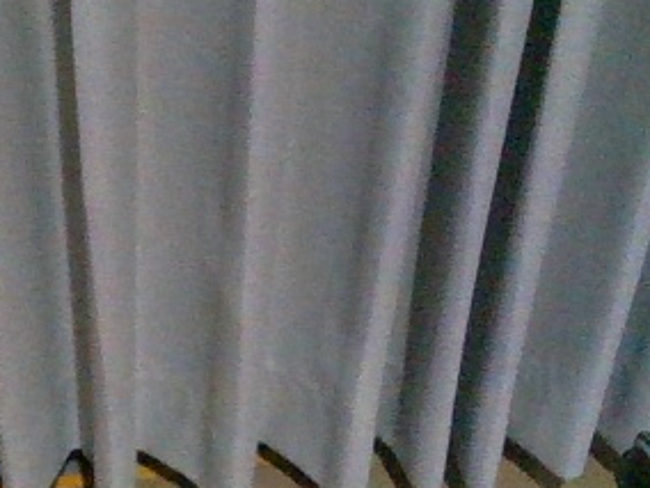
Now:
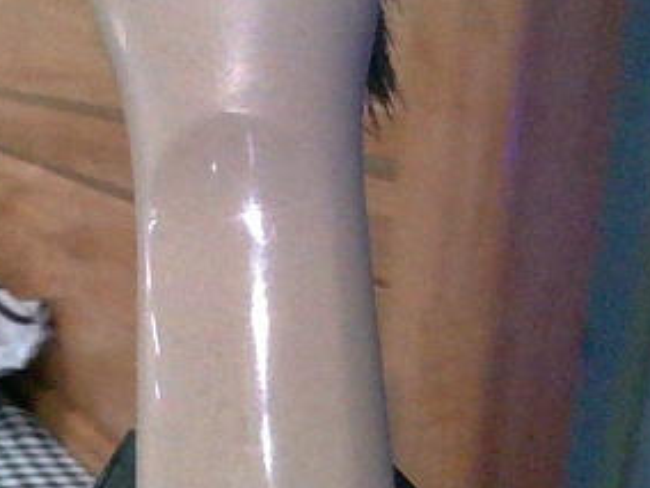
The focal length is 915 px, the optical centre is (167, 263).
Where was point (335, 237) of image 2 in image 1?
moved
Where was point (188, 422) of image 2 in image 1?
moved
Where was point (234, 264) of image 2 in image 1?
moved
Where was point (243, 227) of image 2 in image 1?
moved
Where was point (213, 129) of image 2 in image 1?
moved
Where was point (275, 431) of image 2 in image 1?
moved
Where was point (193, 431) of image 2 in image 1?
moved
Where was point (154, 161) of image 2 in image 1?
moved
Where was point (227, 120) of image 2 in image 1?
moved
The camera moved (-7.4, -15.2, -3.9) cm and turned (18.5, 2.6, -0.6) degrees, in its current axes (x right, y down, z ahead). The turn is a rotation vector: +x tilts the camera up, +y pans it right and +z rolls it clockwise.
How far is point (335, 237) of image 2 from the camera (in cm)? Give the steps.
Same point in image 1: it moved, so can't triangulate
Estimated depth ≈ 8.6 cm
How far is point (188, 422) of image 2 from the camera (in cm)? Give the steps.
Same point in image 1: it moved, so can't triangulate
Estimated depth ≈ 7.8 cm
